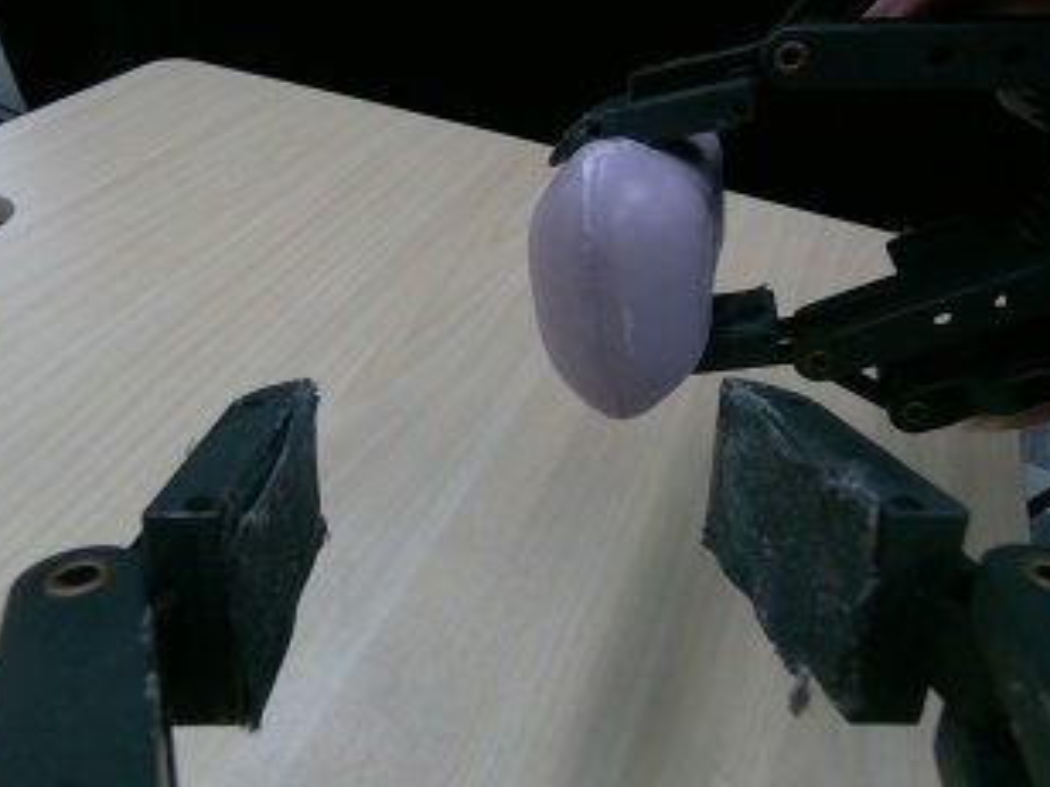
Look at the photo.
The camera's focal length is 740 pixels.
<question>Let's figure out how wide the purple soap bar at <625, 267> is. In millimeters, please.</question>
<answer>34 millimeters</answer>
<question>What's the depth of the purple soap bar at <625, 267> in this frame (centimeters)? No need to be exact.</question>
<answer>12 centimeters</answer>
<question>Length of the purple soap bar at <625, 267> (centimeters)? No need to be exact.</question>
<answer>5 centimeters</answer>
